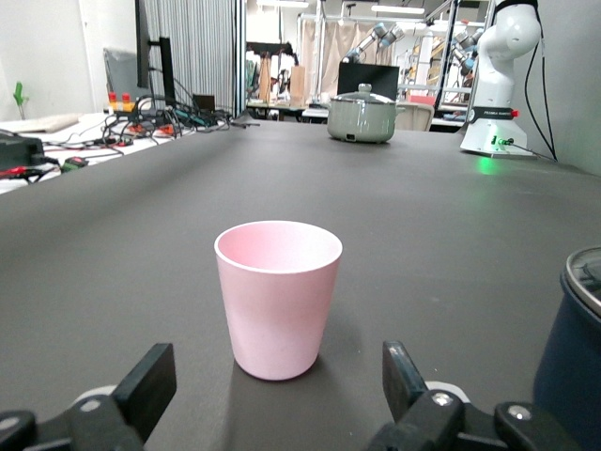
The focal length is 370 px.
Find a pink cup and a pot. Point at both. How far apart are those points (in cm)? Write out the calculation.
Pink cup: at (291, 318), depth ≈ 20.2 cm
Pot: at (362, 116), depth ≈ 123.7 cm
Gap across the image ≈ 47.8 cm
Depth gap = 123.7 − 20.2 = 103.5 cm
Straight-line distance = √(gap across the image² + depth gap²) = √(47.8² + 103.5²) = 114.0 cm
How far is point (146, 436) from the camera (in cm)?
12.6
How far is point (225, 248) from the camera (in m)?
0.23
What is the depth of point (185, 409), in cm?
20.1
